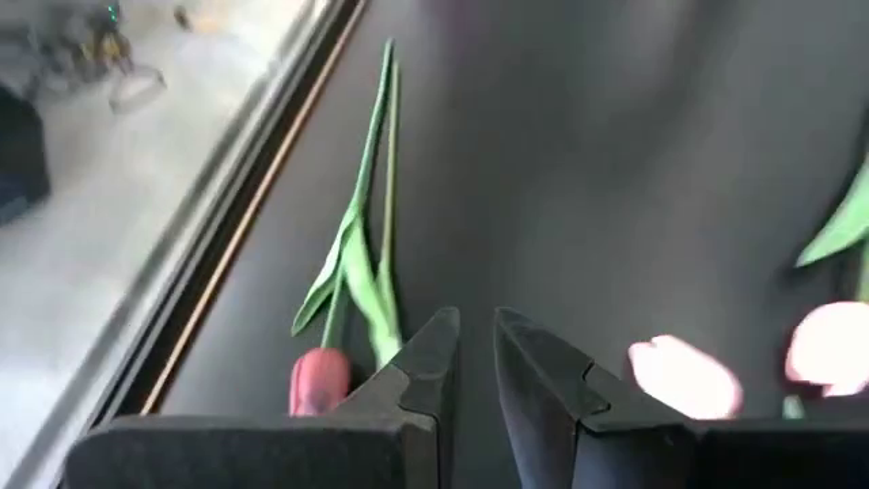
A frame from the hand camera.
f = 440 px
Is the green leaf near (x=846, y=228) right of the gripper or left of it? Use a full sentence. To center on the green leaf near (x=846, y=228), the arm must translate right.
Still short of the green leaf near (x=846, y=228) after the jaws advance 20 centimeters straight ahead? (yes/no) No.
